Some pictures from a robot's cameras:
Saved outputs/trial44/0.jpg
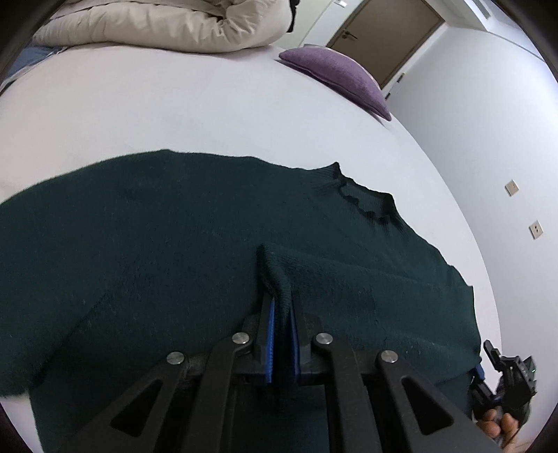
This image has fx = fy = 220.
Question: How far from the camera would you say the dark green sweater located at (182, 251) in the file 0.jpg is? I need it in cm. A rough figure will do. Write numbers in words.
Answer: Eleven centimetres.

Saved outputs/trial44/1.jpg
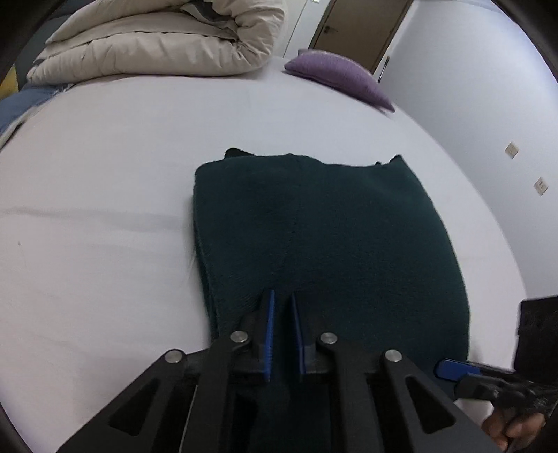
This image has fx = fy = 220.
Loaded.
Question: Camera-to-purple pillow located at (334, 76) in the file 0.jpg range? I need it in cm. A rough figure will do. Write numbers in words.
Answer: Fifty centimetres.

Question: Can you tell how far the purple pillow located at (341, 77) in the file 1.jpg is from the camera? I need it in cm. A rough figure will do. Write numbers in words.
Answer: Fifty-four centimetres.

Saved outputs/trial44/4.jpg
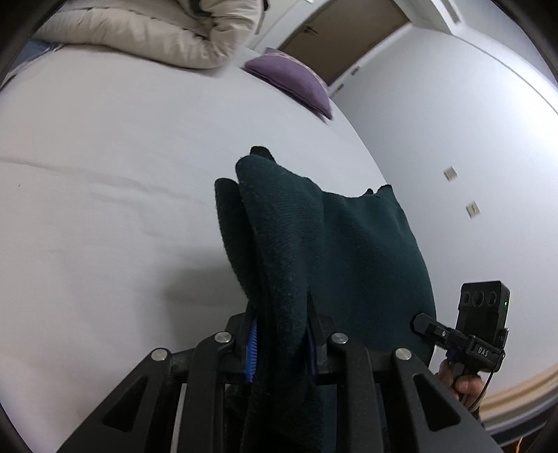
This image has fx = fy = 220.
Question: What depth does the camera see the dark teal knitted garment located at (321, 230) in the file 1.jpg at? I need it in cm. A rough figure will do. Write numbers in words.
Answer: Fourteen centimetres.

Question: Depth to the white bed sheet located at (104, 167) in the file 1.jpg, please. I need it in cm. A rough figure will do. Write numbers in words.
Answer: Fifteen centimetres.

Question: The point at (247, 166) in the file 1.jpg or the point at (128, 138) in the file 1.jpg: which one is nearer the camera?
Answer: The point at (247, 166) in the file 1.jpg.

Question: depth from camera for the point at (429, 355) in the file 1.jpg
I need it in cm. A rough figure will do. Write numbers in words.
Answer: Eleven centimetres.

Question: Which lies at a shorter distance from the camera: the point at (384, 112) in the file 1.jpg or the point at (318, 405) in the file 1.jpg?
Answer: The point at (318, 405) in the file 1.jpg.

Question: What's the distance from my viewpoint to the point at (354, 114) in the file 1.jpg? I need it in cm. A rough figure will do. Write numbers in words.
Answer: Forty-five centimetres.

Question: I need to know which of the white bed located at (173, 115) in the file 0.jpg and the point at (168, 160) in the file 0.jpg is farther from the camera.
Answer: The white bed located at (173, 115) in the file 0.jpg.

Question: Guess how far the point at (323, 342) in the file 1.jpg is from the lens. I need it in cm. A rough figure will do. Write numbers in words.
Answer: Seven centimetres.

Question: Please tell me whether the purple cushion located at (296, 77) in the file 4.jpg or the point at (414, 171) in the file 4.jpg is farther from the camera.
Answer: The point at (414, 171) in the file 4.jpg.

